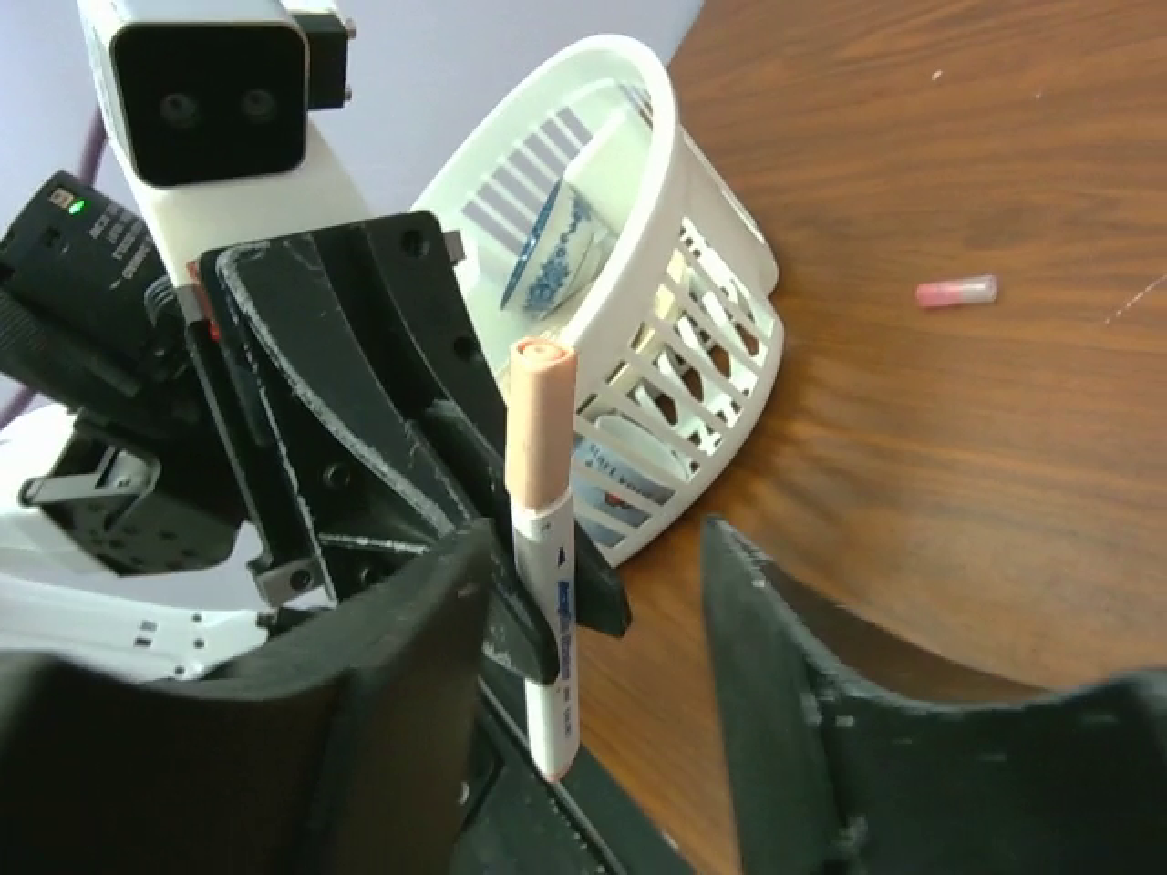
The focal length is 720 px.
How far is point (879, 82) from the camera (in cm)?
51.8
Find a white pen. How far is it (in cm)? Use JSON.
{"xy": [540, 409], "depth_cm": 12.4}
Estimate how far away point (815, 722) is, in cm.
6.6
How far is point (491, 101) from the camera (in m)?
0.746
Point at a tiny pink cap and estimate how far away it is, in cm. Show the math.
Position in the image: (974, 290)
Endpoints: (916, 295), (996, 288)
Apparent size = sqrt((996 - 916)^2 + (295 - 288)^2) = 80 px
Physical size: about 4.0 cm
Depth = focal length * physical size / apparent size = 720 * 4.0 / 80 = 36.0 cm
